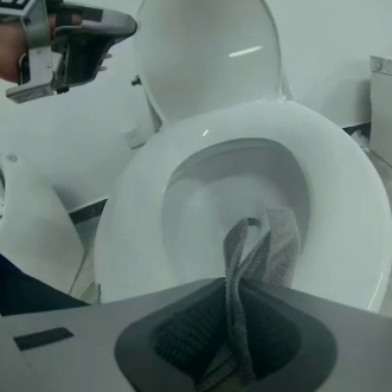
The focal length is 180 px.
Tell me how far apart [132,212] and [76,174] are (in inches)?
38.81

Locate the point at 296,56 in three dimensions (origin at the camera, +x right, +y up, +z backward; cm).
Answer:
(44.8, 67.0, -62.2)

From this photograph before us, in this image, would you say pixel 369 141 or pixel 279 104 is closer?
pixel 279 104

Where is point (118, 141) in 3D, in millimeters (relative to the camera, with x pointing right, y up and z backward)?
(-400, 273, -888)

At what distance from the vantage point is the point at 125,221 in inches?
8.63

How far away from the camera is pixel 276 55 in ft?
1.096

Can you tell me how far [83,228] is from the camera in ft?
3.652

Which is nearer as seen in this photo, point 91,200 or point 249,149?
point 249,149

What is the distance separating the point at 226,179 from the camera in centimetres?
46.9

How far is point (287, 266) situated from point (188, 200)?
34.8 centimetres

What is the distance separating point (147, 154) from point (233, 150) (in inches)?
7.37

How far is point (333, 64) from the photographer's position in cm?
60.8

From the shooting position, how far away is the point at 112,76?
709 millimetres

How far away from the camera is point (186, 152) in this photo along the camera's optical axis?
355 mm

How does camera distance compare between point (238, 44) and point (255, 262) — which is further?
point (238, 44)

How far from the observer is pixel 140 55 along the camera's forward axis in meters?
0.390

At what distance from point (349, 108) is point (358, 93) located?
107 mm
